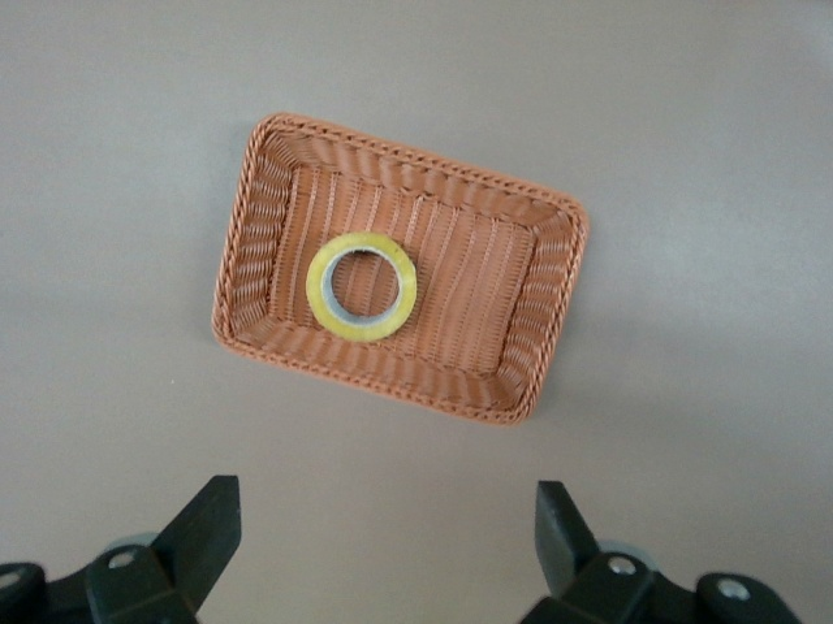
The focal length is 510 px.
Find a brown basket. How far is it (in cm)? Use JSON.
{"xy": [492, 241], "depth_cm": 55.3}
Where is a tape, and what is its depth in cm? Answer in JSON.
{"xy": [348, 325], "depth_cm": 51.9}
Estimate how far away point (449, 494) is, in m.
0.603
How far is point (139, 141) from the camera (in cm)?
54.3
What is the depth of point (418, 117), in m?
0.541
